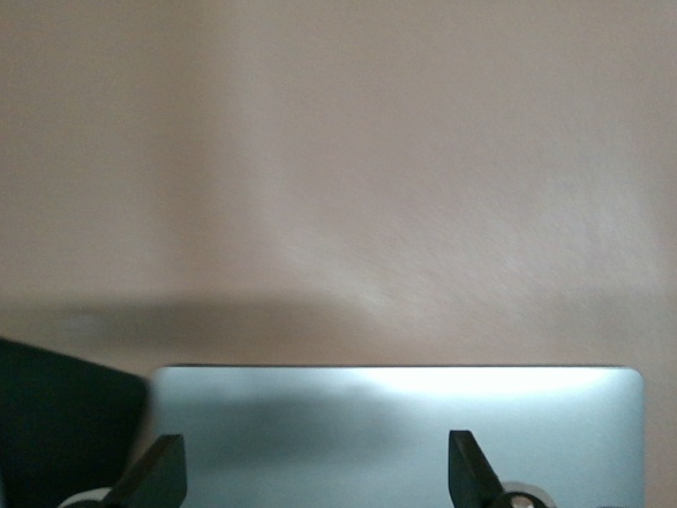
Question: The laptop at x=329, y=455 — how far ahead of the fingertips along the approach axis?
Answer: 10.5 cm.

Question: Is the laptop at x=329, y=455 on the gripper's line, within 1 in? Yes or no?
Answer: No.

